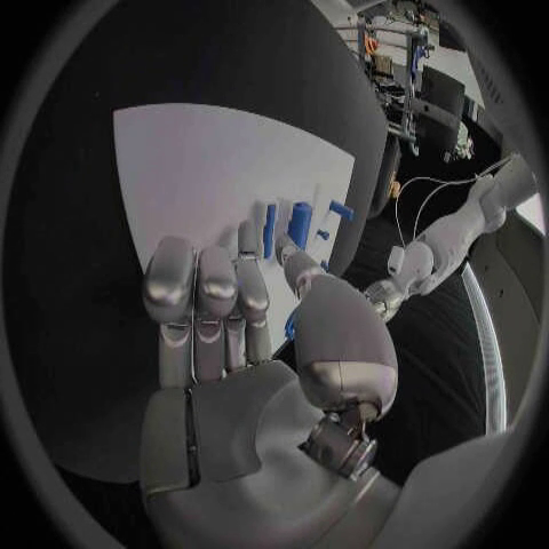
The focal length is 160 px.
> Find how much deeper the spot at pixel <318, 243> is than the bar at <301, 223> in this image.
11.7 cm.
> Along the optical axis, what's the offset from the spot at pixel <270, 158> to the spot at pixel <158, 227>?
-4.1 cm.
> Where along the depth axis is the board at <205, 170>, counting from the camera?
9.6 cm.
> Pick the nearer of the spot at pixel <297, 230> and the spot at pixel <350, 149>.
The spot at pixel <297, 230>.
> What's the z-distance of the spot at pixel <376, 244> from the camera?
163.9 cm.
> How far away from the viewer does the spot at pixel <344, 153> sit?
22.2 cm.
